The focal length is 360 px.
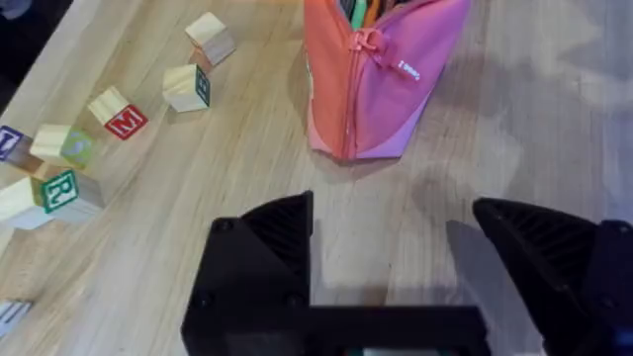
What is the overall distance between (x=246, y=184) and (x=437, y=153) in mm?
157

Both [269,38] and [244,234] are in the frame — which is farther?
[269,38]

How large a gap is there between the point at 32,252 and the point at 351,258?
0.27 meters

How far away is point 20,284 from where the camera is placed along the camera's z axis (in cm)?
29.4

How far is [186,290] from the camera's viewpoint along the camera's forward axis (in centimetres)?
27.3

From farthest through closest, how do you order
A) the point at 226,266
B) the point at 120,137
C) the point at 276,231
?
the point at 120,137, the point at 276,231, the point at 226,266

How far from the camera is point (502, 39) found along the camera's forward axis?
0.32 m

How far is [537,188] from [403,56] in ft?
0.46

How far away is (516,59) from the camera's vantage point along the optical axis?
31.1 cm

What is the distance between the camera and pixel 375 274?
0.26 meters

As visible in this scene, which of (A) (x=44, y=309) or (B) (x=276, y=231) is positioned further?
(A) (x=44, y=309)

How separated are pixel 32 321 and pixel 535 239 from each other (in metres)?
0.35

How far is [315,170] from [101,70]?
25.8 cm

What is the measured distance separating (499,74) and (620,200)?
0.13 meters

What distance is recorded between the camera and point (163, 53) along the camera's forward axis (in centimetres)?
37.1

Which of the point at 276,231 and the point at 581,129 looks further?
the point at 581,129

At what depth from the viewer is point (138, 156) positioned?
326 millimetres

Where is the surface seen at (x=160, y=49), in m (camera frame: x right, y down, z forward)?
(-0.159, -0.138, 0.375)

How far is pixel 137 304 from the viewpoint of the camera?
0.27 metres

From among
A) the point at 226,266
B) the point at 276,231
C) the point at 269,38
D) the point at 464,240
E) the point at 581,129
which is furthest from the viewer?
the point at 269,38

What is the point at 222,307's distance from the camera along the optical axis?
0.399 ft

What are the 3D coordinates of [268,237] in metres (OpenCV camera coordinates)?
(-0.020, 0.024, 0.157)

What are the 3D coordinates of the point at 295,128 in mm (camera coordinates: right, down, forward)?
(-16, -47, 315)
